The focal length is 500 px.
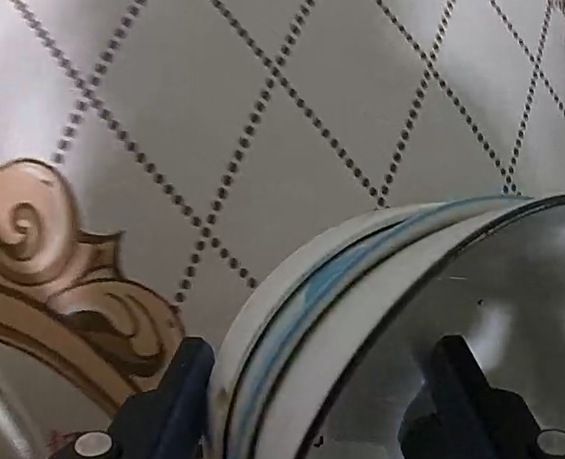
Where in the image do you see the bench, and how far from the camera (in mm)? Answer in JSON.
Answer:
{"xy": [236, 28], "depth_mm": 170}

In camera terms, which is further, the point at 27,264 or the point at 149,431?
the point at 27,264

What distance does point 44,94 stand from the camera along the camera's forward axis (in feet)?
0.49

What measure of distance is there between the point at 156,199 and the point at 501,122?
15.0 cm

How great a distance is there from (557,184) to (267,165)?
0.14 meters

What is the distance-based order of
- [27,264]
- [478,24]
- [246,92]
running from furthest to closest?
[478,24] → [246,92] → [27,264]

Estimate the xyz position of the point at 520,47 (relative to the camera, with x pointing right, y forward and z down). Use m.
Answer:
(0.113, 0.209, -0.087)

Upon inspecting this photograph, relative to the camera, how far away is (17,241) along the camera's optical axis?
0.15 m

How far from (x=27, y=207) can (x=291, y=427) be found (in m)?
0.12

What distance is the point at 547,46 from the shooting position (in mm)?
215

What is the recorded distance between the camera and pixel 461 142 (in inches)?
7.77

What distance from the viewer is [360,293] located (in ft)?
0.28

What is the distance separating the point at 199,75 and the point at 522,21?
0.16 metres

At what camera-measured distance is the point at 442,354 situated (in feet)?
0.35

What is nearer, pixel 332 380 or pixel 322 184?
pixel 332 380

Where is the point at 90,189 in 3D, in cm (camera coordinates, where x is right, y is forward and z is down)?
(-6.3, 15.5, -1.2)

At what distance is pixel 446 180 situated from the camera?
194mm

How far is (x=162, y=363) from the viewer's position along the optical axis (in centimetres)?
16.1
